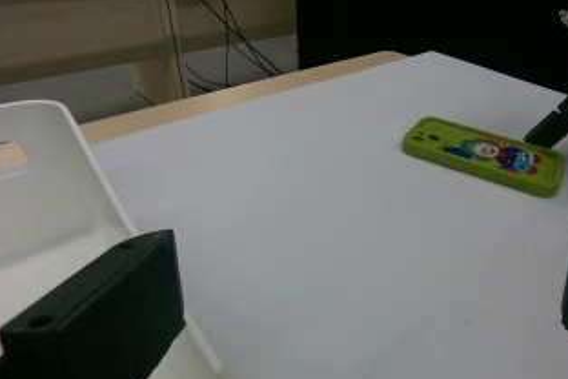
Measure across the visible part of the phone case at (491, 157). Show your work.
Physical size ≈ 15.0 cm
Endpoints: (408, 133), (560, 177)
Size in the image = √((560 − 408)² + (177 − 133)²) = 158 px
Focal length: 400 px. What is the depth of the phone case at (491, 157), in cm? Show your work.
Distance from the camera = focal length × physical size / size in the image = 400 × 15.0 / 158 = 38.0 cm
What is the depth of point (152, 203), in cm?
31.5
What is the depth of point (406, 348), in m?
0.226
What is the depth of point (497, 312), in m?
0.251
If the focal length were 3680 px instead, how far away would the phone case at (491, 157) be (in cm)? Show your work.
Distance from the camera = focal length × physical size / size in the image = 3680 × 15.0 / 158 = 349.4 cm
